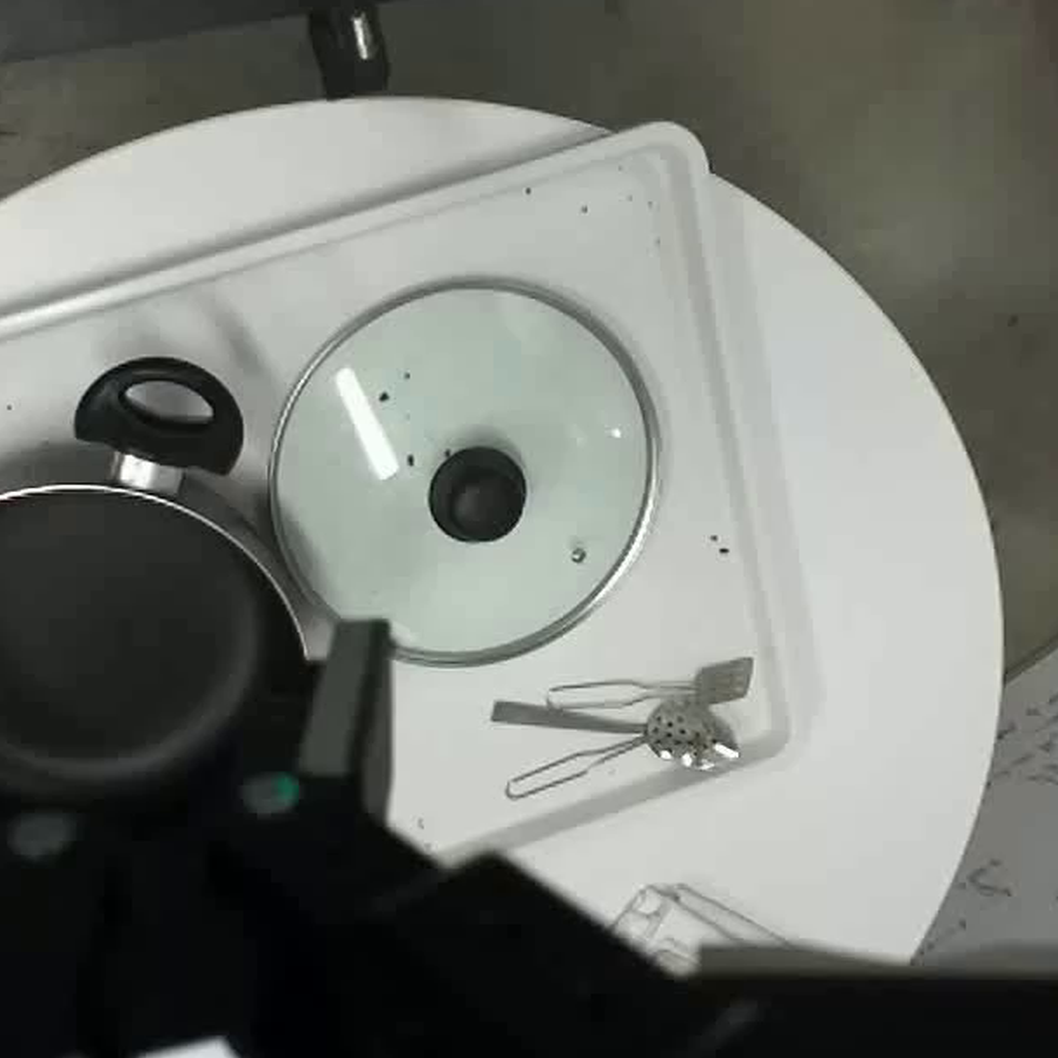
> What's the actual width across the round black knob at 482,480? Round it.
The true width of the round black knob at 482,480 is 6cm.
